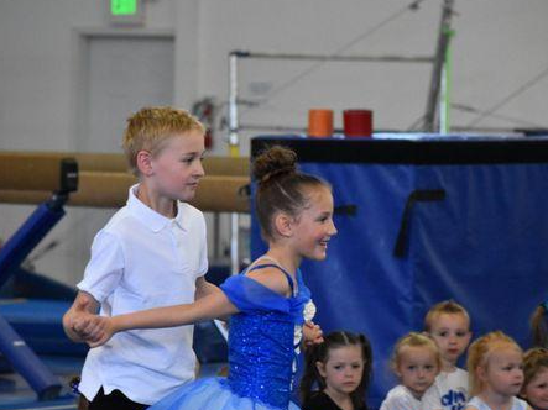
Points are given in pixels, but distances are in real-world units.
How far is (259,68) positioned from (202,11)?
0.80 meters

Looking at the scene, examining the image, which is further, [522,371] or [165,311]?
[522,371]

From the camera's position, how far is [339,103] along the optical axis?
18232 millimetres

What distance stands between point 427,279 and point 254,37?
31.3ft

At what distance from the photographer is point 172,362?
18.5 feet

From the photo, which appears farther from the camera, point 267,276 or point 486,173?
point 486,173

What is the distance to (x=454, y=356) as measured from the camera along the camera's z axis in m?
8.53

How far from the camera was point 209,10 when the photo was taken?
61.8 ft

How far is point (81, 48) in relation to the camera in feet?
65.0

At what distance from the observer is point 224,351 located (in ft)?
40.9

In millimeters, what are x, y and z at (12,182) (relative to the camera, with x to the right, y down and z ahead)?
(-1107, -97, 9984)

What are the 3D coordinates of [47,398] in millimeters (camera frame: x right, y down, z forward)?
(-1003, 858, 10427)

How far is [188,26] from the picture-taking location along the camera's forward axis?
745 inches

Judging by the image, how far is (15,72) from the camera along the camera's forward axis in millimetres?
20102

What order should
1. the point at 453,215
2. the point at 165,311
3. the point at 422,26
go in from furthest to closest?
1. the point at 422,26
2. the point at 453,215
3. the point at 165,311

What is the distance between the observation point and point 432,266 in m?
9.26

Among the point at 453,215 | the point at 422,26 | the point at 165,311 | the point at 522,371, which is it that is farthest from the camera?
the point at 422,26

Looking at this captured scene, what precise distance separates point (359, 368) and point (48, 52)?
41.3ft

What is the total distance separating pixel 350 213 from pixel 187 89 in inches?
378

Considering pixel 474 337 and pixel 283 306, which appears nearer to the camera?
pixel 283 306

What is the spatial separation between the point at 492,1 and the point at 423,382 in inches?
389

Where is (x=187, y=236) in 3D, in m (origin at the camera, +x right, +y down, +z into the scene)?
(-0.21, 0.08, 5.77)

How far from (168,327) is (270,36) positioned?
13.1m
